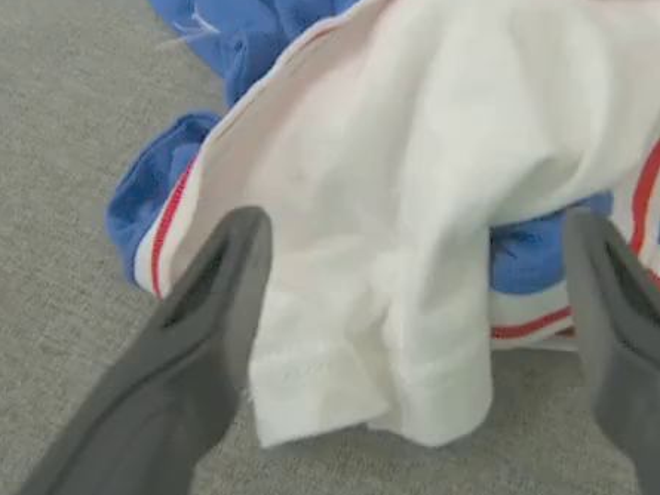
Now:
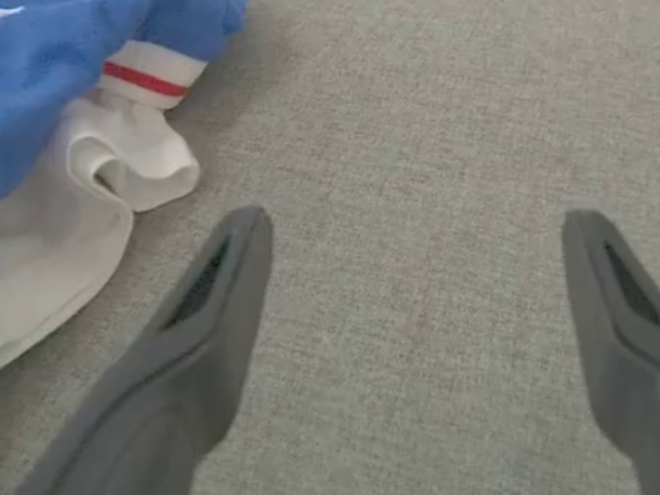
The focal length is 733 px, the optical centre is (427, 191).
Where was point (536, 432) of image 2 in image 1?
out of view
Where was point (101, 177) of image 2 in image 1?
moved
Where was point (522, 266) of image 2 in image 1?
out of view
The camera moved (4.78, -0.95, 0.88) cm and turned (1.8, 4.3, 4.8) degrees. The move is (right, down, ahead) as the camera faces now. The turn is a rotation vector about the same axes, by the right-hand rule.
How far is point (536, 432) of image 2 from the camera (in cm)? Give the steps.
Match in image 1: out of view, so can't triangulate
Estimated depth ≈ 17.8 cm
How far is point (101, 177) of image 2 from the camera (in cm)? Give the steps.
Match in image 1: it moved, so can't triangulate
Estimated depth ≈ 21.7 cm
